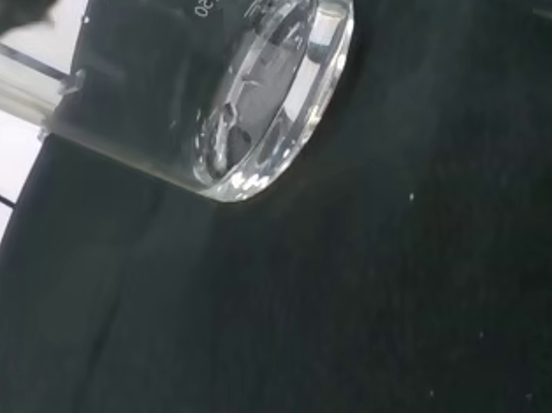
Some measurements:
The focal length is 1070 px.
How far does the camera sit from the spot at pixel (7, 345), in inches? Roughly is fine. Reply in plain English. The camera is separated from the spot at pixel (7, 345) by 17 in.
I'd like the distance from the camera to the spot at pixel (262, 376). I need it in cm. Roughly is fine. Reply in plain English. The distance between the lens and the spot at pixel (262, 376) is 21 cm.
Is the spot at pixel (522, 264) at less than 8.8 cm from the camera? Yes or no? no
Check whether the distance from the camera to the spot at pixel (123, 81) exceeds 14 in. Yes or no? no
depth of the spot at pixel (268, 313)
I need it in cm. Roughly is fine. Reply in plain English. From the viewpoint of this photo, the spot at pixel (268, 313) is 22 cm away.
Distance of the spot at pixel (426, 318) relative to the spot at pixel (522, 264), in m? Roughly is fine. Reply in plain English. Taking depth into account, the spot at pixel (522, 264) and the spot at pixel (426, 318) are 0.02 m apart.
